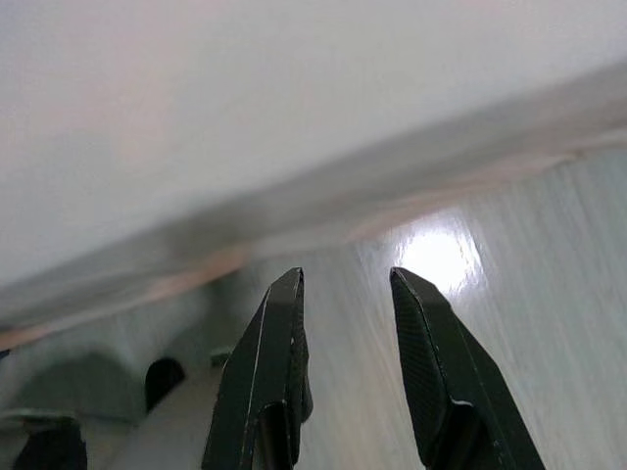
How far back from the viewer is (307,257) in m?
0.59

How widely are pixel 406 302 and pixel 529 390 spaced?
1.863 ft

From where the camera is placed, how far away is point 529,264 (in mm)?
568

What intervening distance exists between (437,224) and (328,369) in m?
0.26

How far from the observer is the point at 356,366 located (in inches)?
22.69

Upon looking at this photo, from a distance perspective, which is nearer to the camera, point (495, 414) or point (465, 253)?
point (495, 414)

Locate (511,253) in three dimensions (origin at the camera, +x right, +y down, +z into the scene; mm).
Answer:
(285, 33, 570)

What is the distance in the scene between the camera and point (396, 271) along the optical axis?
0.347 ft

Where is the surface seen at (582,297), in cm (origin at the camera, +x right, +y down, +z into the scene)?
(38.2, 9.5, 56.2)

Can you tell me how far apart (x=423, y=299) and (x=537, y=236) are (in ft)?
1.86

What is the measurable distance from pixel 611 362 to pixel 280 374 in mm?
658

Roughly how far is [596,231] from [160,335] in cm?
65.9

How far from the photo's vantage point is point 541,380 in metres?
0.55

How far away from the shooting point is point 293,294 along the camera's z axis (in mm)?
95

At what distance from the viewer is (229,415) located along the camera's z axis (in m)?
0.07

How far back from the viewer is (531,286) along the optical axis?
0.56 metres

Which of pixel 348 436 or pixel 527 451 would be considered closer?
pixel 527 451

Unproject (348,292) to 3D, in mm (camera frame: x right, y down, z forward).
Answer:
(51, 91, 586)

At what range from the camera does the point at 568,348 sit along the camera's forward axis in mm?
554

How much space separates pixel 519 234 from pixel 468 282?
0.338 ft
